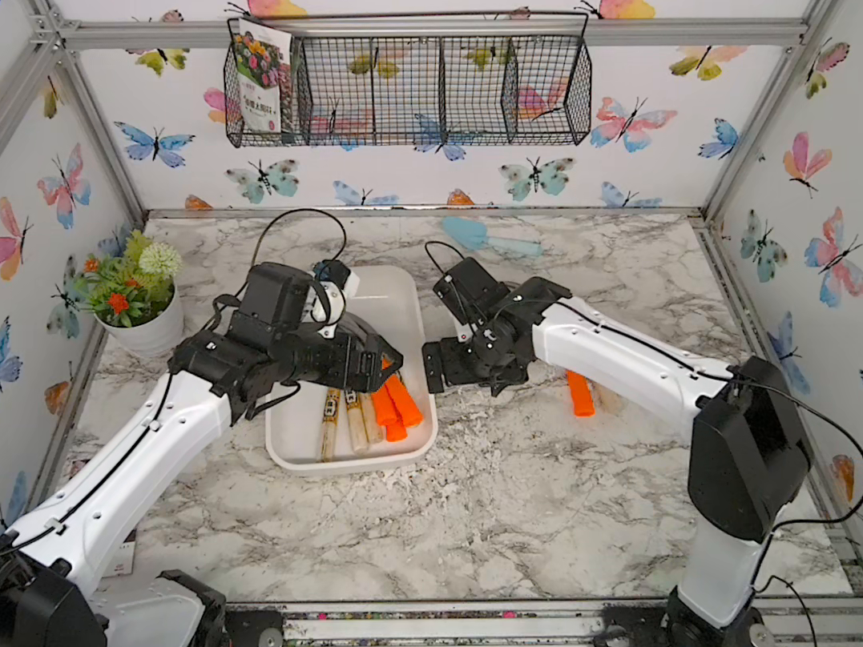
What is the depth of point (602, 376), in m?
0.568
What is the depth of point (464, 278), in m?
0.703
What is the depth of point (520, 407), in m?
0.964
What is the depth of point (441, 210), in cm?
127.9
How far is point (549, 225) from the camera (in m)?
1.223
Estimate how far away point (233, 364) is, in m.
0.552
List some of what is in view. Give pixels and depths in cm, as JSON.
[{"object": "potted artificial flower plant", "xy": [134, 299], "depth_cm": 91.6}]
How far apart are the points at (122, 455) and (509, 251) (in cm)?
83.7
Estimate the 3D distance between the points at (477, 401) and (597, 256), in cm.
39.9
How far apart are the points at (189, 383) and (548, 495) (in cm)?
57.5
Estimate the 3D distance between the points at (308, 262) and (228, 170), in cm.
25.4
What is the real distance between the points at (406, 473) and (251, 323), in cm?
41.4
